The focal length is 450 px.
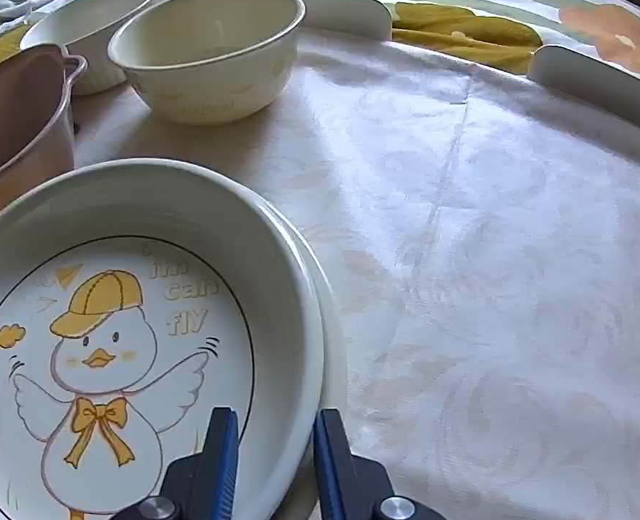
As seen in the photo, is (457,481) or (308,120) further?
(308,120)

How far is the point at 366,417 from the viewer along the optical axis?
0.156m

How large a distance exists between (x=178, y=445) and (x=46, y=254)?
11.0 centimetres

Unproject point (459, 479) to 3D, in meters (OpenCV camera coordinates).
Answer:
(0.053, 0.078, 0.142)

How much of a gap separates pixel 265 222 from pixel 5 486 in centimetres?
14.1

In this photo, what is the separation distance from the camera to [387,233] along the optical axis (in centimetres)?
20.4

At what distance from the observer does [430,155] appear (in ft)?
0.766

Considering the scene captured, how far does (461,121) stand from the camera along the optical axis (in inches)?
9.83

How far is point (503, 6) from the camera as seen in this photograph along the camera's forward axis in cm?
71.3

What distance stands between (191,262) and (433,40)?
0.625 metres

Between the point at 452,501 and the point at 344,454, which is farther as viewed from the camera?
the point at 452,501

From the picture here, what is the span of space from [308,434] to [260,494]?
20 millimetres

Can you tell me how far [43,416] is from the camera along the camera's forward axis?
0.138 metres

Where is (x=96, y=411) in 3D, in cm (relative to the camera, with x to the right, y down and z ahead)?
(-8.1, 5.4, 14.1)

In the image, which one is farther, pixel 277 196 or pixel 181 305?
pixel 277 196

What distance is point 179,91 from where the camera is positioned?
0.210m

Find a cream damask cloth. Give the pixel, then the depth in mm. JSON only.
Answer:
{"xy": [524, 288], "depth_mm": 187}

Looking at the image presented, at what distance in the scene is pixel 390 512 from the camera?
0.072m
